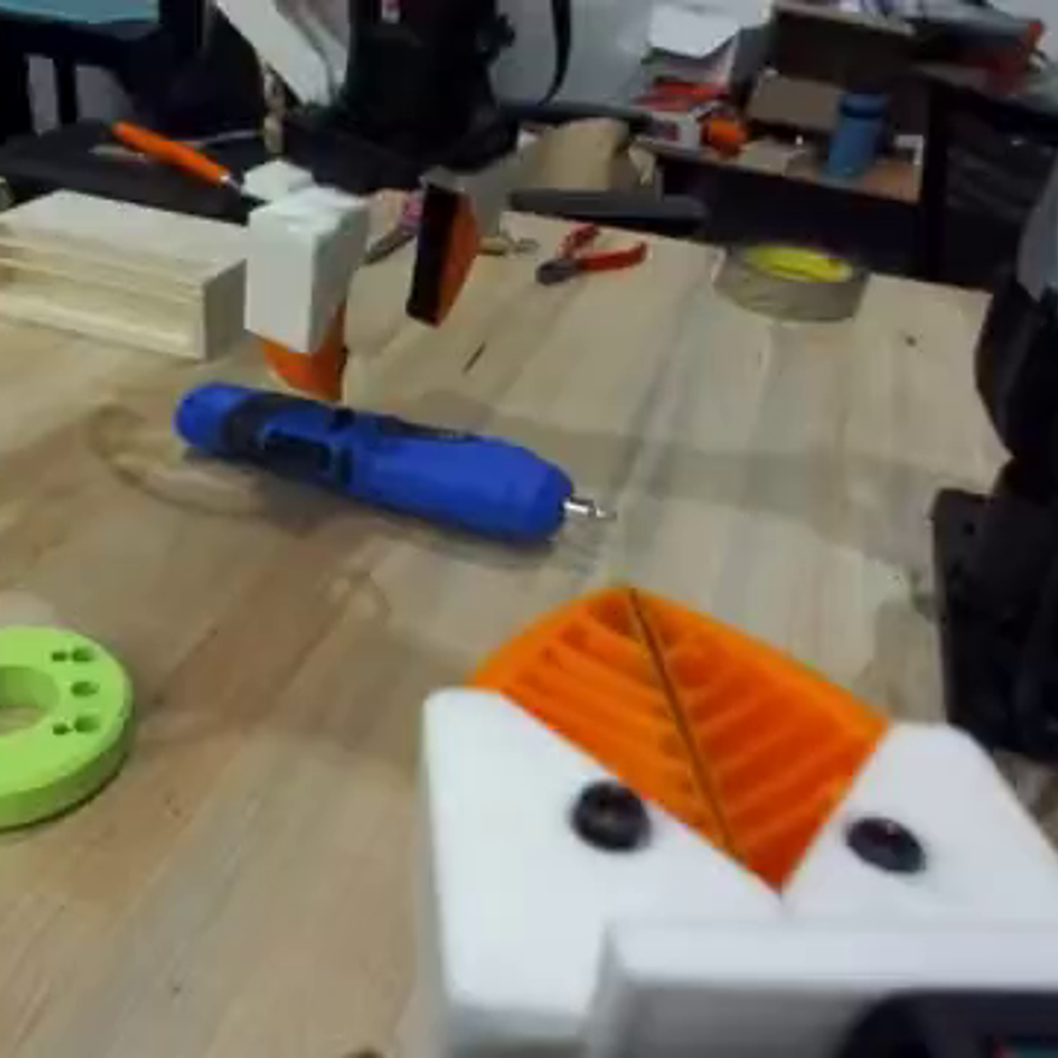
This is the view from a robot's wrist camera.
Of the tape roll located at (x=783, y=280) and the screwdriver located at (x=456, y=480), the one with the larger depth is the tape roll.
